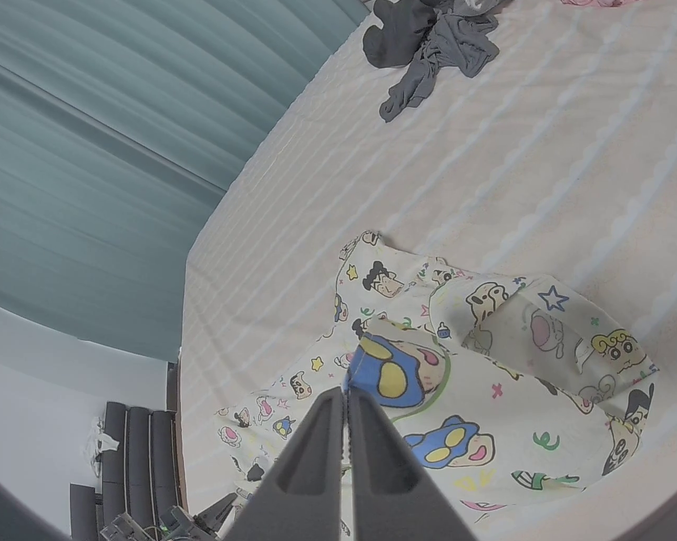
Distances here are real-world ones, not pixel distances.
Point (267,334) from point (169,108), distance? Tell me briefly.
They're about 124.4 centimeters apart.
Which one is farther, camera-wise: point (219,122) or point (163,332)? Tell me briefly.
Point (163,332) lies farther out.
Is it more than 96 centimeters from the camera to point (267,334)? Return a boolean.
False
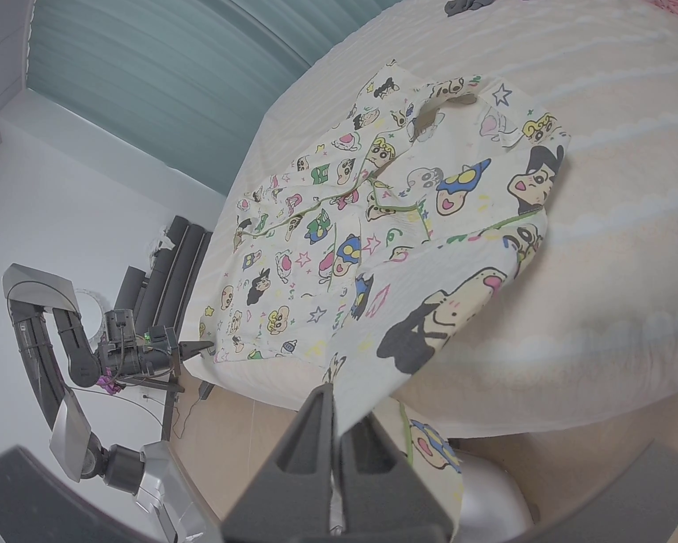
Point (298,352) from point (154,117), distance? Tell me briefly.
They're about 230.5 centimeters apart.
Which one is farther, camera-wise: point (226,451) or point (154,117)? Tell me briefly.
Point (154,117) lies farther out.
Is it more than 40 centimeters from the camera to point (315,329)? Return a boolean.
False
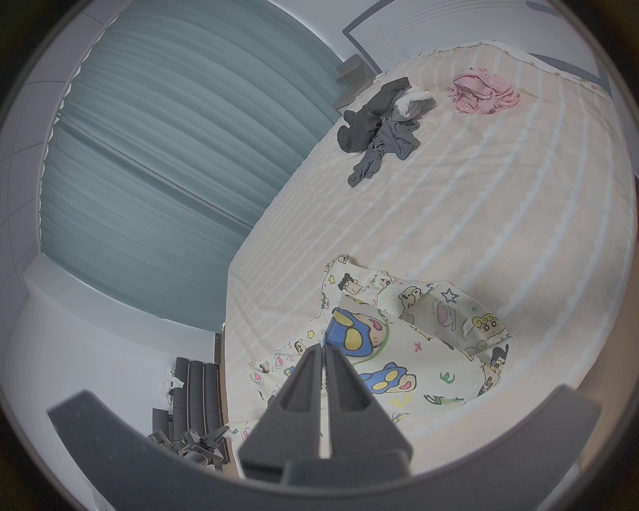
Point (183,229) from point (278,286), distance? Tell me briefly.
They're about 128.5 centimeters apart.
Which one is farther, camera-wise: point (269,353) or point (415,231)? Tell me briefly.
Point (269,353) lies farther out.
Is it more than 200 centimeters from the camera to point (276,263)? Return a boolean.
False
